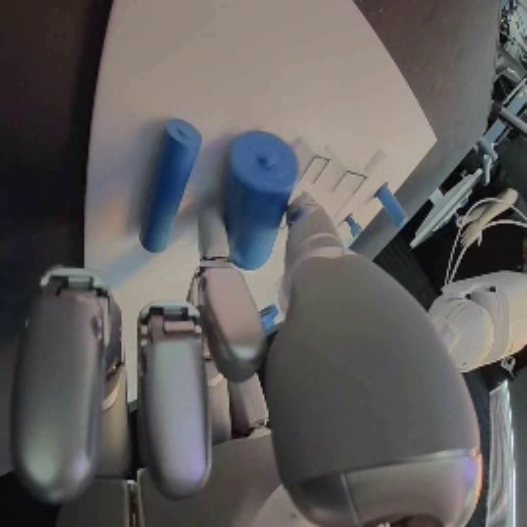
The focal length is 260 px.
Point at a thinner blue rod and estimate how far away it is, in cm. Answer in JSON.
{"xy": [169, 183], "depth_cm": 9.0}
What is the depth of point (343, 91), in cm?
13.0
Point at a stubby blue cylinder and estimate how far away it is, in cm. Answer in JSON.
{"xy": [257, 194], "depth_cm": 10.9}
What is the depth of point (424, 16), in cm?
11.7
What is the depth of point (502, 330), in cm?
29.6
